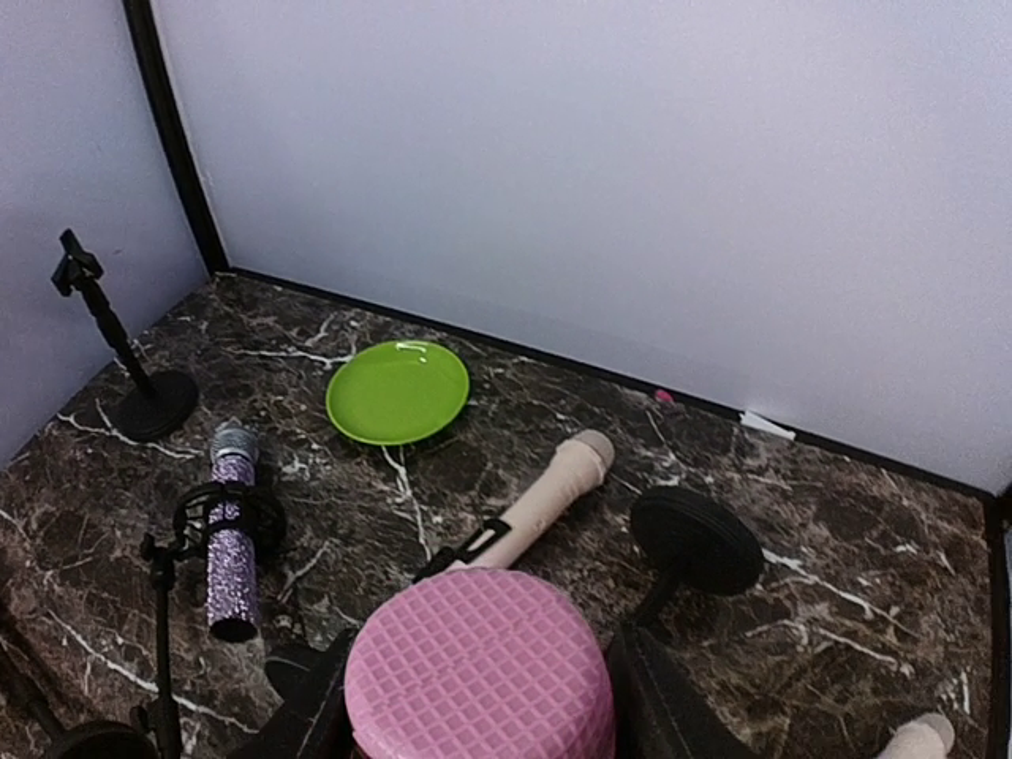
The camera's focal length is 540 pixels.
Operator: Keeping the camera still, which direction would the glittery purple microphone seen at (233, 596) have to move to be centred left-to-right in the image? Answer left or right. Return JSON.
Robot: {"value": "right"}
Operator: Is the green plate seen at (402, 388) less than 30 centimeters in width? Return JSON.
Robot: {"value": true}
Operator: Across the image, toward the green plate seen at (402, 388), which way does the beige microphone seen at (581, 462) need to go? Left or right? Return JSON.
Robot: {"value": "left"}
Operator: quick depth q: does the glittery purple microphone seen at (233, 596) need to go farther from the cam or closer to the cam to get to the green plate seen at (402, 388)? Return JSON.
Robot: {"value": "farther"}
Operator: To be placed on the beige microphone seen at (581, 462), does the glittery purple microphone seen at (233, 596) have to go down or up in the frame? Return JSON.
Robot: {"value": "up"}
